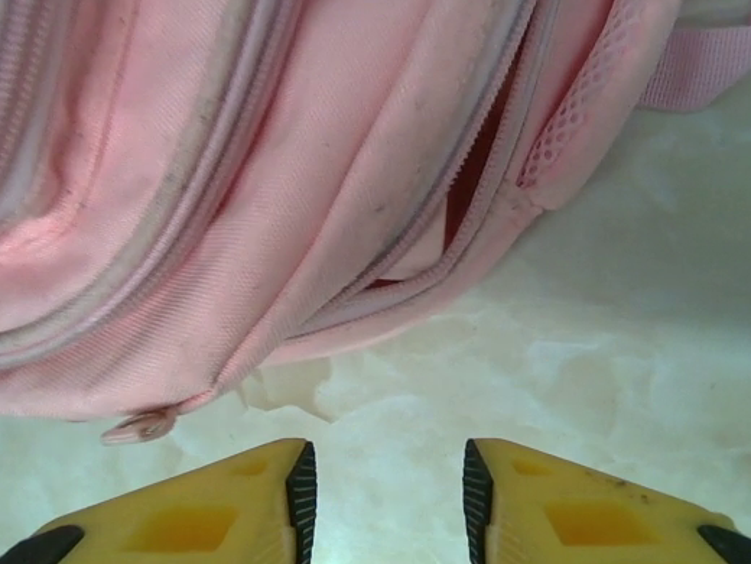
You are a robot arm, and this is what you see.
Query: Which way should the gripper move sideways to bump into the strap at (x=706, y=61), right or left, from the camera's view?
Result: Right
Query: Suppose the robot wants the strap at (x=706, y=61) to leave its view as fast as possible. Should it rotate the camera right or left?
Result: Left
